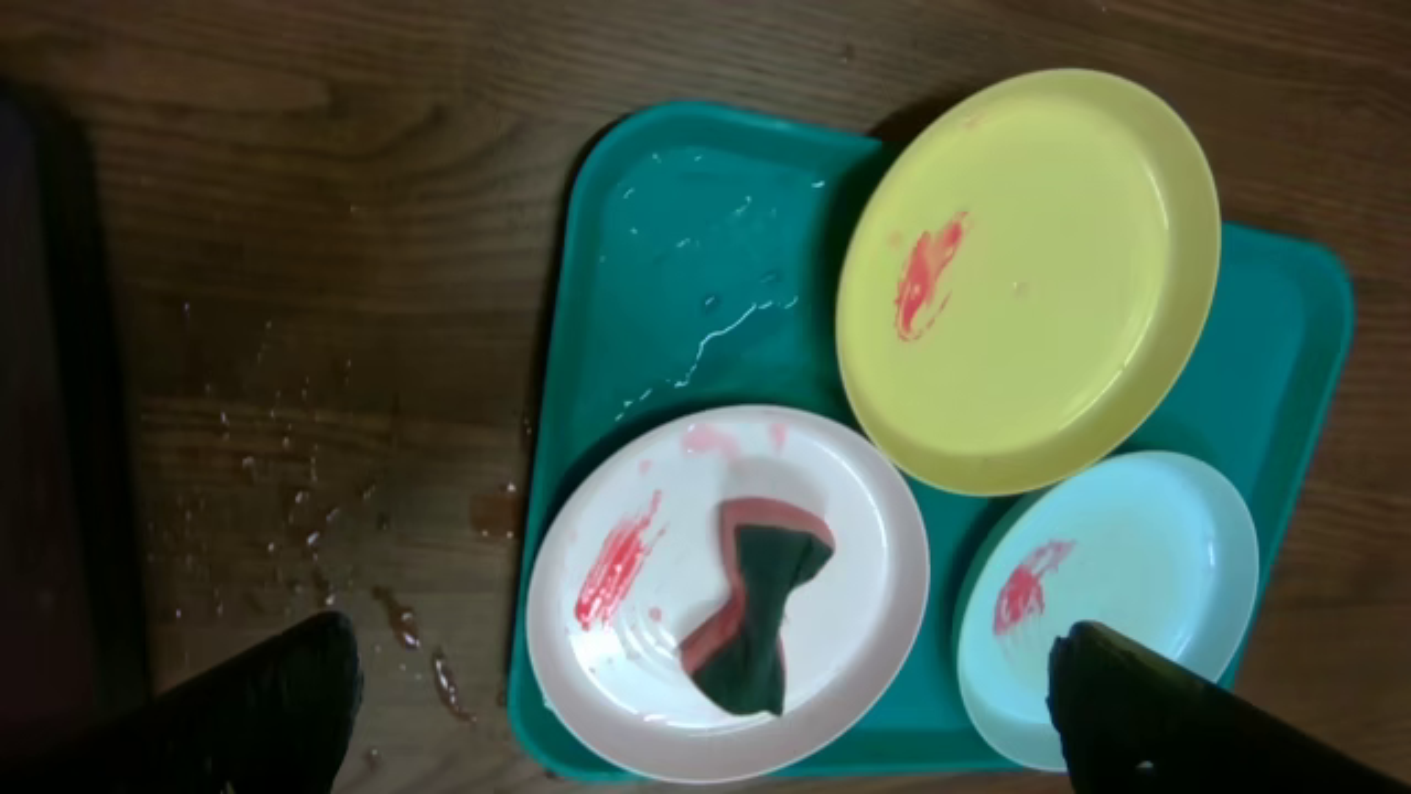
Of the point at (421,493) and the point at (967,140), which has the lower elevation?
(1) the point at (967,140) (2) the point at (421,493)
(2)
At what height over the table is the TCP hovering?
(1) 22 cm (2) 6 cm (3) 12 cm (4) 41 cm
(1)
